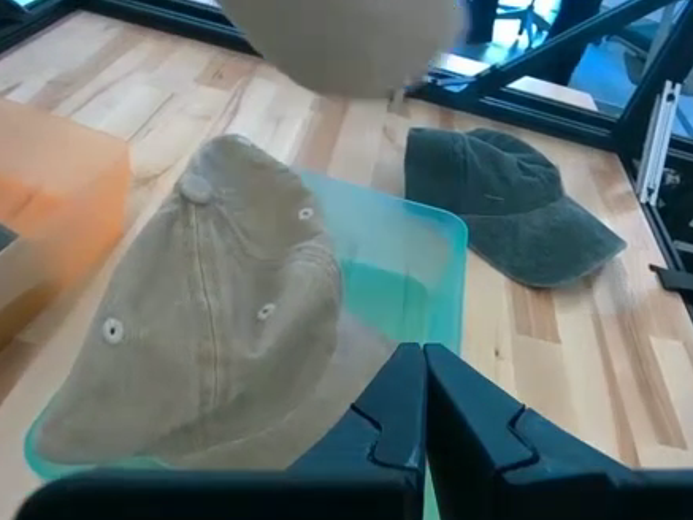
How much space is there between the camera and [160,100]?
0.55 m

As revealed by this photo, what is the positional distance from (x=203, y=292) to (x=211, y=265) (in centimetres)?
1.5

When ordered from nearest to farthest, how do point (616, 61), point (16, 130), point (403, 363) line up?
point (403, 363) < point (16, 130) < point (616, 61)

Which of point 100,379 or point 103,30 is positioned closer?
point 100,379

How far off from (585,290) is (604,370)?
0.301ft

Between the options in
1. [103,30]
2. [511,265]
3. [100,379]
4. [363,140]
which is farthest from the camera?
[103,30]

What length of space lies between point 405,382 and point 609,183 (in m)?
0.63

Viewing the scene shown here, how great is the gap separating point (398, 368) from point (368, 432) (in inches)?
0.96

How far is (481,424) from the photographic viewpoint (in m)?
0.07

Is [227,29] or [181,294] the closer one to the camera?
[181,294]

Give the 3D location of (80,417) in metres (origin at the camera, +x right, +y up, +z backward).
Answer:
(-0.098, -0.058, -0.193)

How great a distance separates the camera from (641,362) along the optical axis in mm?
408

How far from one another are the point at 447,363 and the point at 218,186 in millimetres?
186

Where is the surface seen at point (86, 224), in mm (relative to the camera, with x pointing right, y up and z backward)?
(-175, 24, -358)

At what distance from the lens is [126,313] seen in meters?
0.20

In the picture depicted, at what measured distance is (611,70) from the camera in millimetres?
2662

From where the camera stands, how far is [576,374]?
38.5 centimetres

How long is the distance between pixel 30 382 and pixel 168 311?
0.16 m

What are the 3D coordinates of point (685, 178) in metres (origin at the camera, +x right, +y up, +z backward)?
(0.475, 0.115, -0.686)

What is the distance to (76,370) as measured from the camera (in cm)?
19.4

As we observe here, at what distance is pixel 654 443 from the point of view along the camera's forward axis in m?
0.35

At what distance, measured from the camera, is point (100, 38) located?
62.7 cm

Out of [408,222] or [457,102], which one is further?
[457,102]
